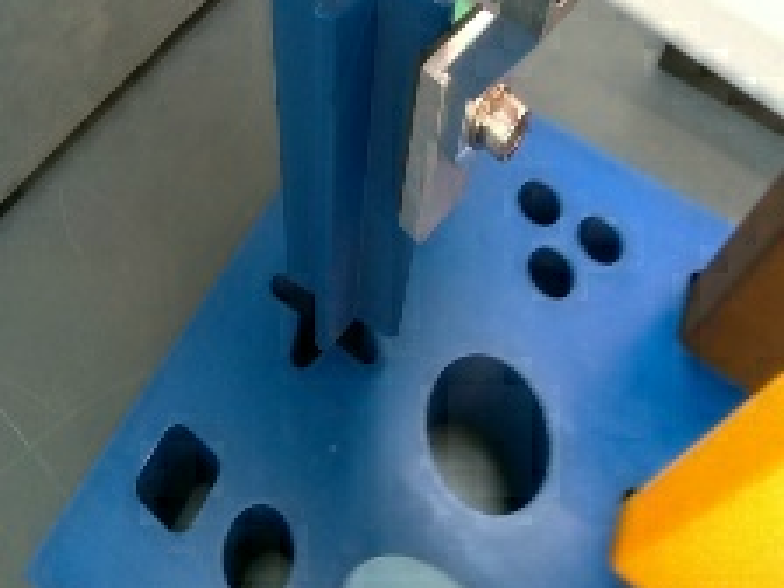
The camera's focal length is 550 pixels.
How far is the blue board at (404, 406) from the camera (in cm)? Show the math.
Physical span ~ 21.1 cm
Edges: (134, 406), (733, 406)
Span in pixels = 733 - 134 = 599 px
Depth = focal length * physical span / span in pixels = 550 * 21.1 / 599 = 19.4 cm
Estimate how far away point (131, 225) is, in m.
0.285
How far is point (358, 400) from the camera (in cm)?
19.2
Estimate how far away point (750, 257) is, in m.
0.174
